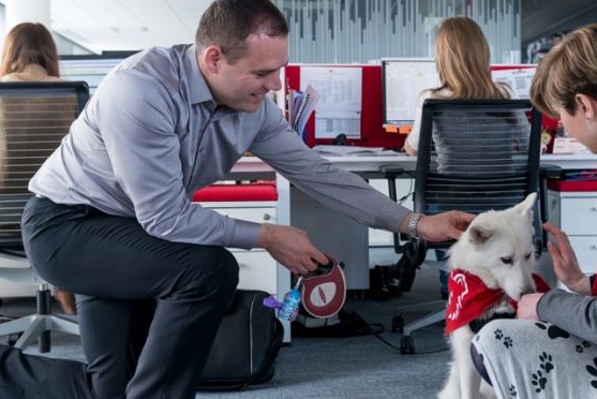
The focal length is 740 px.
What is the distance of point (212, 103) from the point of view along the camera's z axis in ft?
6.49

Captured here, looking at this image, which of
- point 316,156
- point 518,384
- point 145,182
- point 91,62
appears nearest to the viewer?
point 518,384

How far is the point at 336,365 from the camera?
9.24ft

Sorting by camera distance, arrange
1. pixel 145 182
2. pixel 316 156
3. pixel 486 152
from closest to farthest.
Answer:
pixel 145 182, pixel 316 156, pixel 486 152

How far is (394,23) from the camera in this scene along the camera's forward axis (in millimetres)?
7394

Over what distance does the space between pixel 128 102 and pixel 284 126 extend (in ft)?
1.89

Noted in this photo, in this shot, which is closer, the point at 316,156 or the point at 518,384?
the point at 518,384

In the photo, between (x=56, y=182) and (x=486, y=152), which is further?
(x=486, y=152)

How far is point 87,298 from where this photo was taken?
2033mm

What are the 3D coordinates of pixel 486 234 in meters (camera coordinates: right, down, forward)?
(0.49, 0.09, 1.88)

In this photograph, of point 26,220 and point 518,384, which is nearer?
point 518,384

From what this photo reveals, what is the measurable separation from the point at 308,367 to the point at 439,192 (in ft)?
2.81

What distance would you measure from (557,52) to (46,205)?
54.5 inches

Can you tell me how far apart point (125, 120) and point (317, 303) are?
3.53 feet

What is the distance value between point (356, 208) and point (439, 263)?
38.5 inches

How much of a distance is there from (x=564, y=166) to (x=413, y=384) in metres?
1.35

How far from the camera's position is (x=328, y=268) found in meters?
2.03

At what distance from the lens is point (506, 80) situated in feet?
12.8

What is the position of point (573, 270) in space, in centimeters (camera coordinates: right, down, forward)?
(59, 15, 155)

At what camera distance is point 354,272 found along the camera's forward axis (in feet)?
12.8

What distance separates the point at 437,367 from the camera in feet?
9.06

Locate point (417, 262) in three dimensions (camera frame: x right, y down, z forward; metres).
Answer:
(0.48, 0.25, 2.95)

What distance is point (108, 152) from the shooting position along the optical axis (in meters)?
1.87
